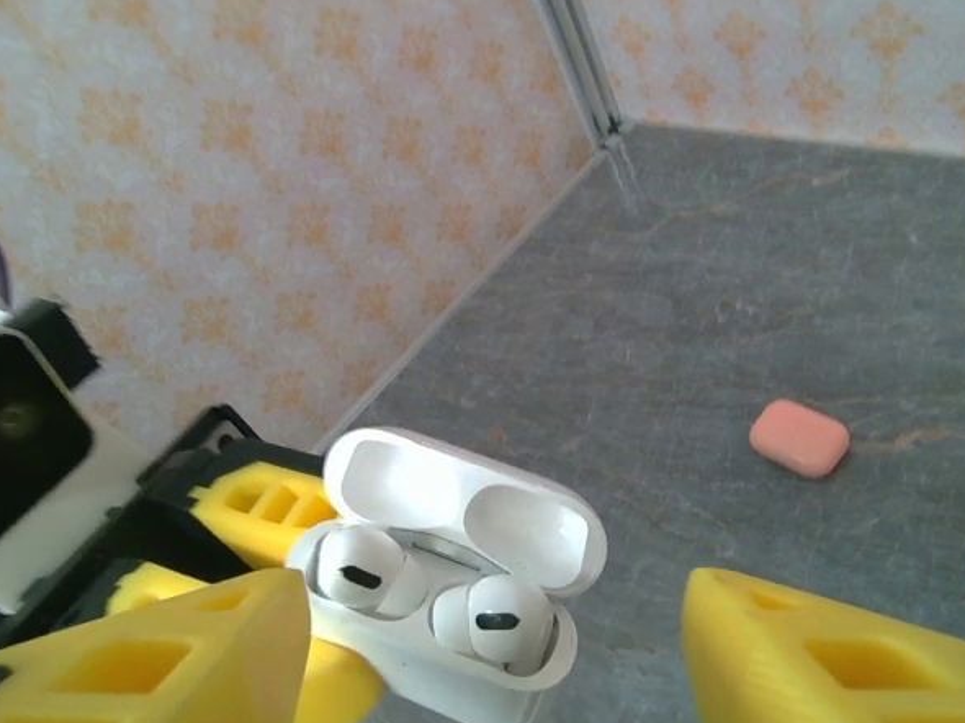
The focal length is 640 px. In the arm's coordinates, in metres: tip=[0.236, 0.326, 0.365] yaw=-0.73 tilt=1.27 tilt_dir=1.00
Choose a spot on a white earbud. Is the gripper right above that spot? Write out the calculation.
White earbud: pixel (496, 619)
Going straight down, the gripper lands at: (586, 675)
Offset right in the picture ≈ -0.011 m
Offset up in the picture ≈ 0.006 m
Picture right, in the arm's axes = (cos(yaw), sin(yaw)) = (cos(-0.73), sin(-0.73)) = (0.745, -0.667)
Picture up, in the arm's axes = (-sin(yaw), cos(yaw)) = (0.667, 0.745)
Move = offset right × picture right + offset up × picture up = -0.011 × (0.745, -0.667) + 0.006 × (0.667, 0.745) = (-0.004, 0.012) m
New position = tip + move = (0.236, 0.326) + (-0.004, 0.012) = (0.232, 0.338) m
Length of the move = √((-0.004)² + 0.012²) = 0.013 m
Lined up (within 0.02 m)? 0.013 < 0.02, so yes
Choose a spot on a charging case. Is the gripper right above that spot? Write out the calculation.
Charging case: pixel (475, 517)
Going straight down, the gripper lands at: (586, 675)
Offset right in the picture ≈ -0.014 m
Offset up in the picture ≈ 0.026 m
Picture right, in the arm's axes = (cos(yaw), sin(yaw)) = (cos(-0.73), sin(-0.73)) = (0.745, -0.667)
Picture up, in the arm's axes = (-sin(yaw), cos(yaw)) = (0.667, 0.745)
Move = offset right × picture right + offset up × picture up = -0.014 × (0.745, -0.667) + 0.026 × (0.667, 0.745) = (0.007, 0.029) m
New position = tip + move = (0.236, 0.326) + (0.007, 0.029) = (0.243, 0.355) m
Length of the move = √(0.007² + 0.029²) = 0.030 m
Lined up (within 0.02 m)? 0.030 ≥ 0.02, so no
